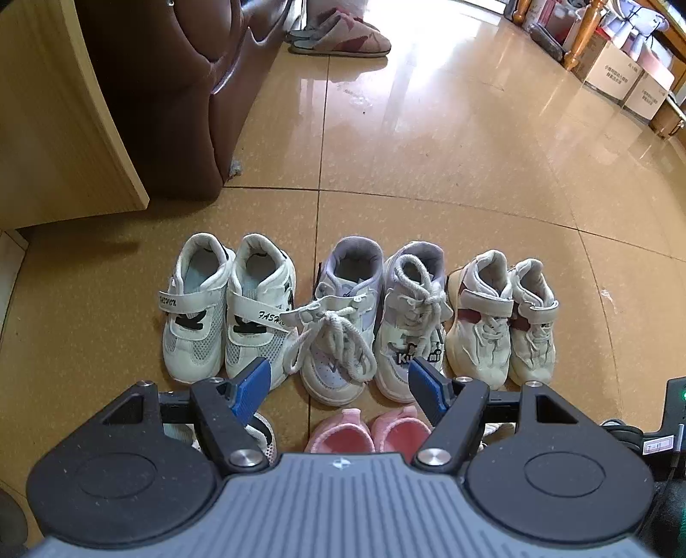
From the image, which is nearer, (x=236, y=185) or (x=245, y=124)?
(x=236, y=185)

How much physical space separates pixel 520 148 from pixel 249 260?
59.9 cm

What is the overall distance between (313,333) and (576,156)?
80.0 centimetres

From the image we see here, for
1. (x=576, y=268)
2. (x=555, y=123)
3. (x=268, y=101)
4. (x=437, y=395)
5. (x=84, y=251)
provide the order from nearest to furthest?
1. (x=437, y=395)
2. (x=84, y=251)
3. (x=576, y=268)
4. (x=268, y=101)
5. (x=555, y=123)

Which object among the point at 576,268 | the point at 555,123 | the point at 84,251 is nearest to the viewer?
the point at 84,251

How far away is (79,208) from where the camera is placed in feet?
0.916

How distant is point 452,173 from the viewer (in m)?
0.491

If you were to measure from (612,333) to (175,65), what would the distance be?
70.1cm

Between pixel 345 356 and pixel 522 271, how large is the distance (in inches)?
9.27

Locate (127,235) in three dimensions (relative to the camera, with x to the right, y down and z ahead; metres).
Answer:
(-0.293, -0.069, 0.372)

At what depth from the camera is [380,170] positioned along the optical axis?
1.544ft

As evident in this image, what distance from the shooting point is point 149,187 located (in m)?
0.360

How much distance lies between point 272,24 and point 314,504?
745 mm

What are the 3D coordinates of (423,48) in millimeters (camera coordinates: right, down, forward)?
(249, -710, 747)

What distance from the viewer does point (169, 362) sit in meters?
0.282

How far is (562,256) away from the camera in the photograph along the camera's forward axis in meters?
0.450

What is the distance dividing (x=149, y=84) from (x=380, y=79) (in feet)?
1.776

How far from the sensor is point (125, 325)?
0.323 m

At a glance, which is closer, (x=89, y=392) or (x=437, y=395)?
(x=437, y=395)

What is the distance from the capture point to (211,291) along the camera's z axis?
0.287 metres

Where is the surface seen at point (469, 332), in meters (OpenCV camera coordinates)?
(0.137, 0.049, 0.322)

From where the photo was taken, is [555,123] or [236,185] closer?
[236,185]

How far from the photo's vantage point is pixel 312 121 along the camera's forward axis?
0.509m
